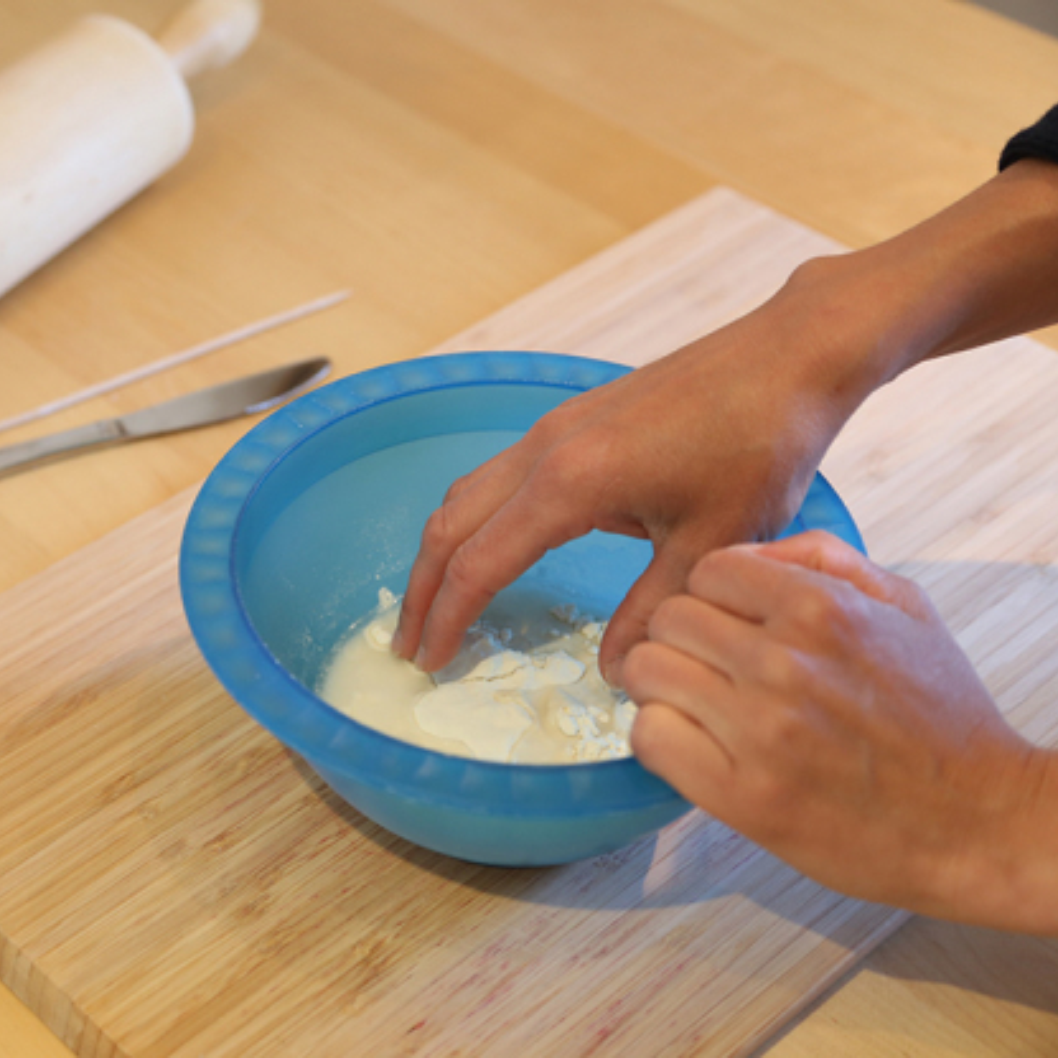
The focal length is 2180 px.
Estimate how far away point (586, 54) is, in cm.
105.7
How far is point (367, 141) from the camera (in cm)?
99.9
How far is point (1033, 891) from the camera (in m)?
0.590
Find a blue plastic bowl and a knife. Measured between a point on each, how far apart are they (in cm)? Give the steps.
Blue plastic bowl: at (364, 537), depth ≈ 74.2 cm
Knife: at (72, 443), depth ≈ 83.8 cm
Offset in the image plane ≈ 11.4 cm
Depth offset = 83.8 - 74.2 = 9.6 cm
Straight-line distance = sqrt(offset in the image plane^2 + depth offset^2) = sqrt(11.4^2 + 9.6^2) = 14.9 cm
